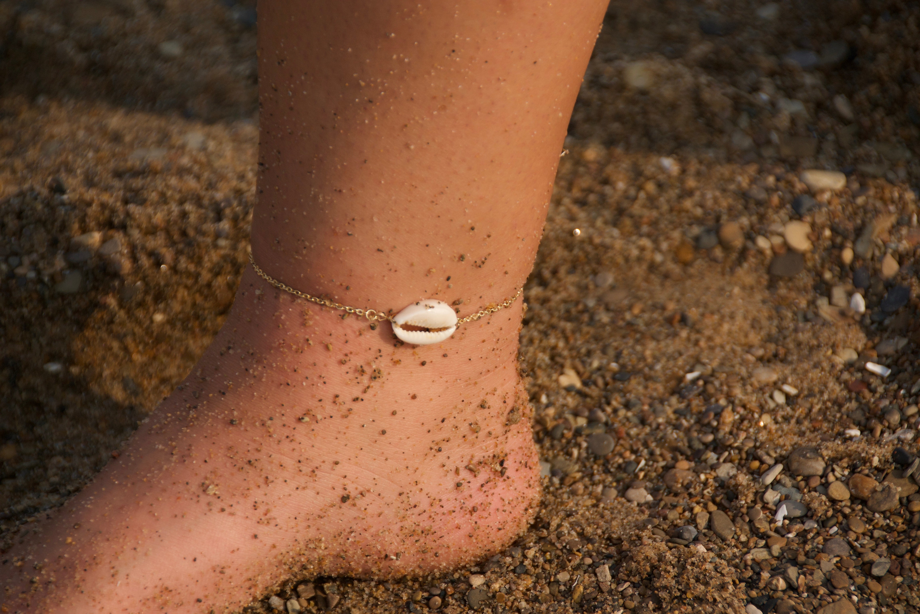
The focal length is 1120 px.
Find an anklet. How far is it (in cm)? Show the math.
Location: (415, 315)
Opposite edges: (257, 272), (512, 302)
Apparent size = √((512 − 257)² + (302 − 272)²) = 257 px
Physical size ≈ 7.6 cm
Distance = focal length × physical size / apparent size = 1120 × 7.6 / 257 = 33.1 cm
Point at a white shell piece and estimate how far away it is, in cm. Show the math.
Location: (426, 320)
Opposite edges: (393, 327), (456, 317)
Apparent size = √((456 − 393)² + (327 − 317)²) = 64 px
Physical size ≈ 1.9 cm
Distance = focal length × physical size / apparent size = 1120 × 1.9 / 64 = 33.2 cm
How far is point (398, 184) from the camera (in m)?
0.314
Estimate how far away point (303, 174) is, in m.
0.318
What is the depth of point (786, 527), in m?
0.358
